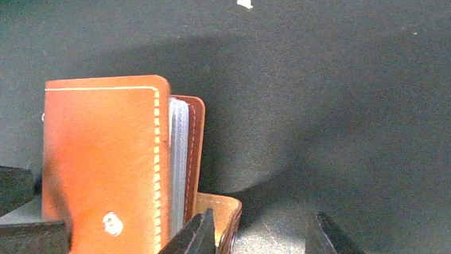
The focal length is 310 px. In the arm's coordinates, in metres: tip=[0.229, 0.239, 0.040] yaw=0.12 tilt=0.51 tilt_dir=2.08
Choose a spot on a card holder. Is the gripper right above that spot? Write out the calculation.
Card holder: at (106, 169)
Where the gripper would land: (276, 203)
Offset right in the image ≈ -0.062 m
Offset up in the image ≈ 0.015 m
Image right, in the arm's axes = (cos(yaw), sin(yaw)) = (cos(0.12), sin(0.12)) = (0.993, 0.120)
Image up, in the arm's axes = (-sin(yaw), cos(yaw)) = (-0.120, 0.993)
Move = offset right × image right + offset up × image up = -0.062 × (0.993, 0.120) + 0.015 × (-0.120, 0.993) = (-0.063, 0.007) m
New position = tip + move = (0.229, 0.239) + (-0.063, 0.007) = (0.166, 0.246) m
Length of the move = √((-0.063)² + 0.007²) = 0.063 m
Lined up (within 0.02 m)? 0.063 ≥ 0.02, so no
